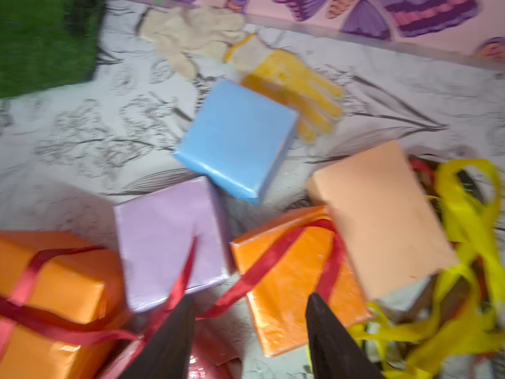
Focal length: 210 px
Q1. how far to the red ribbon near x=58, y=329 from gripper tips in each direction
[A] right 20.7 cm, up 14.3 cm and forward 7.5 cm
[B] right 20.7 cm, down 14.3 cm and forward 7.5 cm
[C] left 20.7 cm, up 14.3 cm and forward 7.5 cm
[D] left 20.7 cm, down 14.3 cm and forward 7.5 cm
A1. D

Q2. Tell me the along-axis distance from the gripper's tips to the lilac box near x=159, y=220.
[A] 9.6 cm
[B] 16.8 cm
A2. B

Q3. In the direction the gripper is pointing, how far off is the orange gift box near x=277, y=299?
[A] 18.1 cm
[B] 10.9 cm
A3. B

